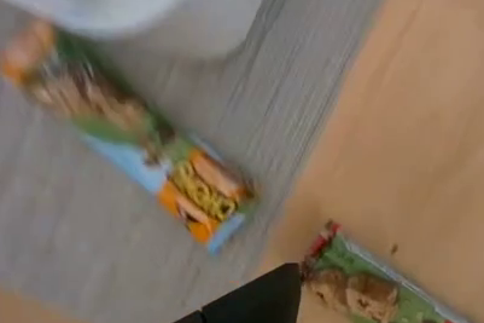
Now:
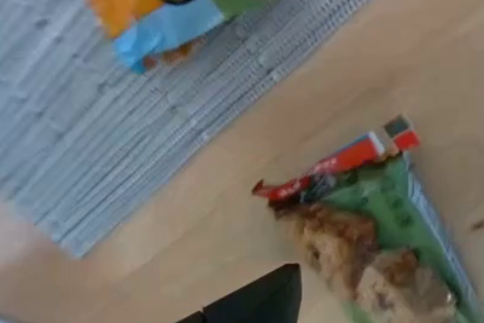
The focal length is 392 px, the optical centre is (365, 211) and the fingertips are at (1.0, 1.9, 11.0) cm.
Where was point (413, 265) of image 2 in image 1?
[365, 279]
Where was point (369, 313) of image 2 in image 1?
[359, 312]
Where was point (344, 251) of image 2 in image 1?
[332, 287]
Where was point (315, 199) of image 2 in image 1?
[310, 271]
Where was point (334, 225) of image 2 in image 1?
[323, 278]
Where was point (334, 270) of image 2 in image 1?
[333, 299]
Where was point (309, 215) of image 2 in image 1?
[311, 279]
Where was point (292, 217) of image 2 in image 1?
[304, 283]
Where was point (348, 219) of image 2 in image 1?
[327, 272]
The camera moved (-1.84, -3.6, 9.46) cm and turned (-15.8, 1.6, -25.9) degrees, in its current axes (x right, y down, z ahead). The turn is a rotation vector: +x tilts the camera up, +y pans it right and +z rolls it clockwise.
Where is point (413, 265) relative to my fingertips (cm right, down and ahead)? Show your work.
In image 1: (365, 279)
Lens distortion: small
Without the rotation = (365, 279) rotated by (15.8, -1.6, 25.9) degrees = (349, 164)
Disparity in y = 164 - 265 = -101 px
Pixels from centre = 164 - 211 = -47 px
Depth = (focal length * move down - pixels from centre * move ahead) / disparity = (392 * (-3.6) - (-47) * 9.46) / (-101) = (-1411.2 - (-444.62)) / (-101) = -966.58 / (-101) = 9.6 cm
Right of the camera = (x - centre x) * depth / focal length = (413 - 365) * 9.6 / 392 = 1.2 cm
Down from the camera = (y - centre y) * depth / focal length = (265 - 211) * 9.6 / 392 = 1.3 cm
From the fingertips = (right, down, depth) - fingertips = (1.2, 1.3, 9.6) - (1.0, 1.9, 11.0) = (0.2, -0.6, -1.4) cm
If I closed now, would that point be between the fingertips? maybe
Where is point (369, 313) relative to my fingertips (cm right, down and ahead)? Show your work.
In image 1: (359, 312)
Lens distortion: small
Without the rotation = (359, 312) rotated by (15.8, -1.6, 25.9) degrees = (330, 191)
Disparity in y = 191 - 313 = -122 px
Pixels from centre = 191 - 211 = -20 px
Depth = (focal length * move down - pixels from centre * move ahead) / disparity = (392 * (-3.6) - (-20) * 9.46) / (-122) = (-1411.2 - (-189.2)) / (-122) = -1222 / (-122) = 10.0 cm
Right of the camera = (x - centre x) * depth / focal length = (369 - 365) * 10.0 / 392 = 0.1 cm
Down from the camera = (y - centre y) * depth / focal length = (313 - 211) * 10.0 / 392 = 2.6 cm
From the fingertips = (right, down, depth) - fingertips = (0.1, 2.6, 10.0) - (1.0, 1.9, 11.0) = (-0.9, 0.7, -1.0) cm
If I closed now, would that point be between the fingertips? yes
